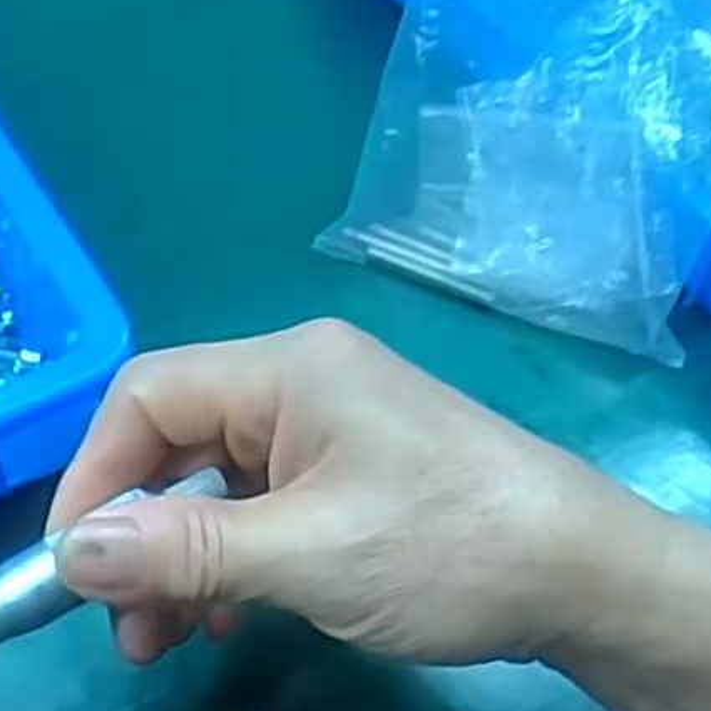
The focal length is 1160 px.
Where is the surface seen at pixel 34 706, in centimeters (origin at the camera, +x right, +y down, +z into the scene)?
(-9.2, 10.1, 33.0)

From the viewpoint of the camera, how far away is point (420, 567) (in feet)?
0.81

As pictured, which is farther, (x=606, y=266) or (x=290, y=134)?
(x=290, y=134)

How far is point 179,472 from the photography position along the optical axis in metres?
0.29

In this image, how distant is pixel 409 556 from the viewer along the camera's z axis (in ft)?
0.81

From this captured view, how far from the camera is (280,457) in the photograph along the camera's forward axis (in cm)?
26.5

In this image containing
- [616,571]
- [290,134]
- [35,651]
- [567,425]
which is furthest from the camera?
[290,134]

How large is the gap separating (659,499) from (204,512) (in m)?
0.20

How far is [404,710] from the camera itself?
34.2cm

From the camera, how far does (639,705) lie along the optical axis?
0.28 metres

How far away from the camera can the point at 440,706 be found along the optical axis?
343 millimetres

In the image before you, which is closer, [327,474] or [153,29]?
[327,474]

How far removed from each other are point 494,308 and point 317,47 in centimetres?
18.9

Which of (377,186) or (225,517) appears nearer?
(225,517)

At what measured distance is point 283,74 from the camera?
55.7 centimetres

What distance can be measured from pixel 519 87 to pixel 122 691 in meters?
0.24

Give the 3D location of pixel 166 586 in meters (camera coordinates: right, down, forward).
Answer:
(-0.041, 0.050, 0.251)

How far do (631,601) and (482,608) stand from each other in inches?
1.31

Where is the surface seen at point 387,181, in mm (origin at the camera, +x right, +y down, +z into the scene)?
(12, -66, 439)

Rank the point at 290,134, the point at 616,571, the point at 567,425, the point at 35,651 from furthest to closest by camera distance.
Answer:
1. the point at 290,134
2. the point at 567,425
3. the point at 35,651
4. the point at 616,571

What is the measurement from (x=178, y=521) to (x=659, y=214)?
0.23 m

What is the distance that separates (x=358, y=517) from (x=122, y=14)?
16.15 inches

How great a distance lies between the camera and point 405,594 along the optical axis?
0.809 ft
